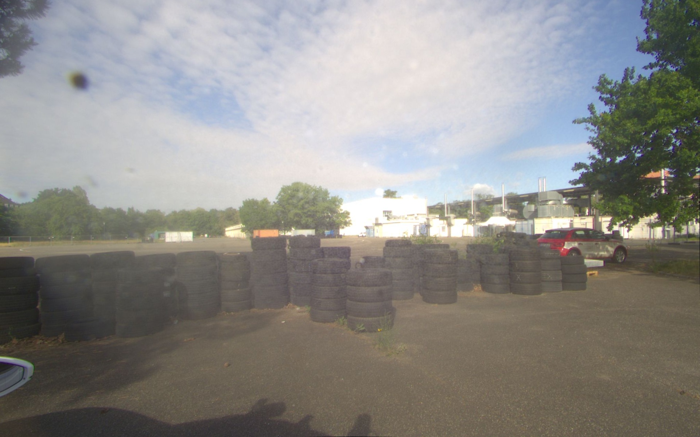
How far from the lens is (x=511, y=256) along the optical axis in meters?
8.38

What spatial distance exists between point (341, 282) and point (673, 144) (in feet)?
37.9

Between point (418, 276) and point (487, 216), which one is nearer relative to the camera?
point (418, 276)

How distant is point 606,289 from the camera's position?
8.90 metres

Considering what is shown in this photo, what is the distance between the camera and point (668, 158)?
10.7 metres

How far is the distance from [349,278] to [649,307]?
5871 millimetres

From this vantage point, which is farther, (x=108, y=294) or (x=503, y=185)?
(x=503, y=185)

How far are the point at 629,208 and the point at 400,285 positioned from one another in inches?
315

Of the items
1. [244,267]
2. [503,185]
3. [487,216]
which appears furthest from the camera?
[487,216]

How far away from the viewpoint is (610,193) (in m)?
12.2

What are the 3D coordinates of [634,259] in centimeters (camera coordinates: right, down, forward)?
(1318, 153, 1659)

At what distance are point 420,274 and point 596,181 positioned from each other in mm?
7807

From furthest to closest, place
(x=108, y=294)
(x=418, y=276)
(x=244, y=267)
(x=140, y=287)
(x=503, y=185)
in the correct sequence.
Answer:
(x=503, y=185) → (x=418, y=276) → (x=244, y=267) → (x=108, y=294) → (x=140, y=287)

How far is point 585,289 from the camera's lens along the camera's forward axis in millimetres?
8493

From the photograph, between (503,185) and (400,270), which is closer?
(400,270)

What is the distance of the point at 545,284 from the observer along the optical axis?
8369 millimetres

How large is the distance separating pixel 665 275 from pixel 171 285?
14.0 meters

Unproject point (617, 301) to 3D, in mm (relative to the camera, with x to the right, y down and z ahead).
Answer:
(5410, 1483, 7248)

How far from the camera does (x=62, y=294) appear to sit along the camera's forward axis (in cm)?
532

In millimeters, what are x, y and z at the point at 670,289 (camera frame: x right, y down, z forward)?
(7724, 1495, 8640)

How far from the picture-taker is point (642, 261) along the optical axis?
623 inches

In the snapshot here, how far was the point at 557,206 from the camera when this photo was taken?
52.3 meters

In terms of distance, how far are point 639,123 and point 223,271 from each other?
10.9 m
